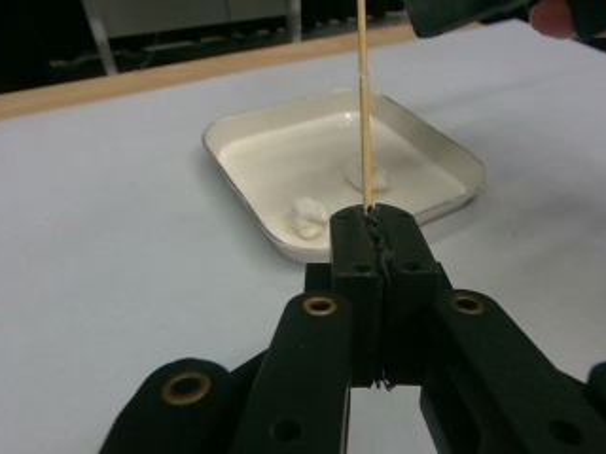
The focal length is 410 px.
Question: Which of the white tray seen at (267, 188) and the spot at pixel (27, 59) is the camera farther from? Tell me briefly.
Answer: It would be the spot at pixel (27, 59).

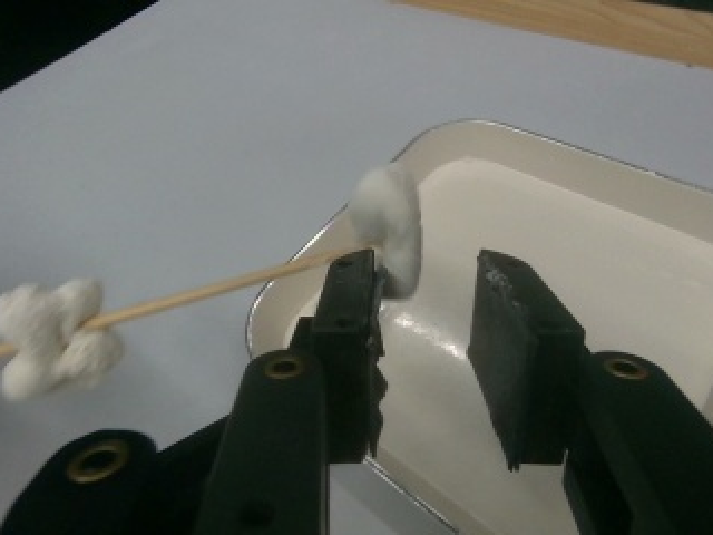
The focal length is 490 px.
Question: Which of the spot at pixel (564, 322) and the spot at pixel (607, 246) is the camera farther from? Tell me briefly.
Answer: It would be the spot at pixel (607, 246).

